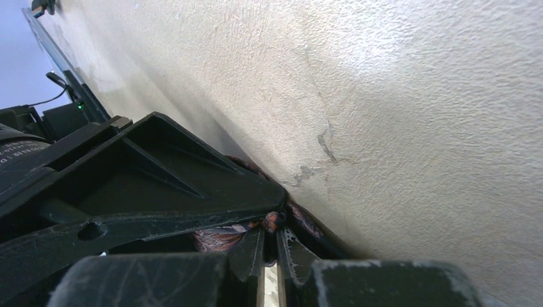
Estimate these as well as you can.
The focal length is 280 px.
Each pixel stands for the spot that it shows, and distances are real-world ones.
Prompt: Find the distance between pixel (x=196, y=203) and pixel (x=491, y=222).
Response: 10.7 cm

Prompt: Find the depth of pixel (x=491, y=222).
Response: 7.1 cm

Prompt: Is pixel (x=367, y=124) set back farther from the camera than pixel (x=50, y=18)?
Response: nope

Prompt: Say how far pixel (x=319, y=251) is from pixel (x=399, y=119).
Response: 7.4 cm

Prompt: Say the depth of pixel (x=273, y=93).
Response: 11.2 cm

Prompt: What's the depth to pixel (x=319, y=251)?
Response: 12.6 cm

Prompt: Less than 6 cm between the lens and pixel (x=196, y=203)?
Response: nope

